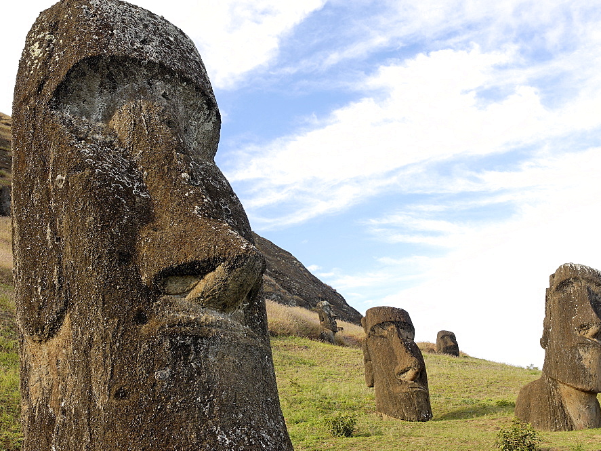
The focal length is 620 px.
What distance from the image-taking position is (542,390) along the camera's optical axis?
12.5 metres

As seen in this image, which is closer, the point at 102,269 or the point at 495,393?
the point at 102,269

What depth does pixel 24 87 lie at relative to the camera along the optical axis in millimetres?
3993

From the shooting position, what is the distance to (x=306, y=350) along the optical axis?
25062mm

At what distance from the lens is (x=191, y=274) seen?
3.28 meters

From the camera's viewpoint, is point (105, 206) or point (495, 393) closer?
point (105, 206)

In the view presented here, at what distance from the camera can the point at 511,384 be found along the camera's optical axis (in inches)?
760

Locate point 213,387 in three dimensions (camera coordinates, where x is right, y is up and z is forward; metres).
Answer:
(-0.42, -0.78, 3.01)

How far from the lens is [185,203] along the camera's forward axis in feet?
11.3

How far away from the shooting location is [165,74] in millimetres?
4049

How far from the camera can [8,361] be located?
13.3m

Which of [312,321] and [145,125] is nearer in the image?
[145,125]

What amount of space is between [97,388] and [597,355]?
36.5 feet

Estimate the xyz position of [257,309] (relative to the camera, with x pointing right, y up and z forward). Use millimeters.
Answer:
(-243, -479, 3550)

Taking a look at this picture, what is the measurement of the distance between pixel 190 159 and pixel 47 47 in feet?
4.14

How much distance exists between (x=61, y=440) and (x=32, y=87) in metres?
2.14

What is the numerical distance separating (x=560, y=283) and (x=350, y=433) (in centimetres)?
517

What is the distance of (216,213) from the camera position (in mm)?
3496

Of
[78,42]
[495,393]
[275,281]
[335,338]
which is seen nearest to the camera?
[78,42]

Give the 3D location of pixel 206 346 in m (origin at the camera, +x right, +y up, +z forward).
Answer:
(-0.47, -0.60, 3.10)

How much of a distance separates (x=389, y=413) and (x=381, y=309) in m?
2.46

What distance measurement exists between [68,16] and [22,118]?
28.7 inches

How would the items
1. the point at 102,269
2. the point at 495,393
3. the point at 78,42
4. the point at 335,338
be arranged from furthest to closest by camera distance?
the point at 335,338
the point at 495,393
the point at 78,42
the point at 102,269
